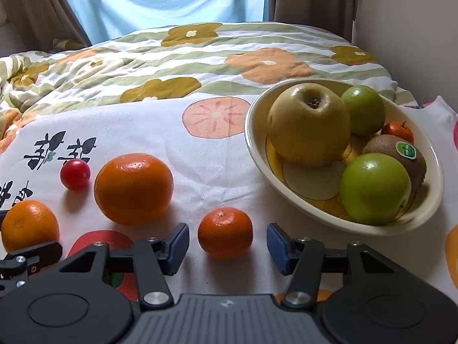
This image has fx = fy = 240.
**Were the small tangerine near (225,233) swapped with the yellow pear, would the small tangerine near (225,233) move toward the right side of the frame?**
Yes.

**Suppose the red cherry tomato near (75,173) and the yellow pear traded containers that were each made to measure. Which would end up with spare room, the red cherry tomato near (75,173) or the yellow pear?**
The red cherry tomato.

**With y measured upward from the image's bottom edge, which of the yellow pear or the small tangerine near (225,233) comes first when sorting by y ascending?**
The small tangerine.

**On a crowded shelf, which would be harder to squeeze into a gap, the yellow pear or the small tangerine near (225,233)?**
The yellow pear.

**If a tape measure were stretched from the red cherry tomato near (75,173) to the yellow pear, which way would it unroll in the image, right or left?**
Right.

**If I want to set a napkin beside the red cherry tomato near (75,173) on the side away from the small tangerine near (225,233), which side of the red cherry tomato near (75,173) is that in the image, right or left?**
Left.

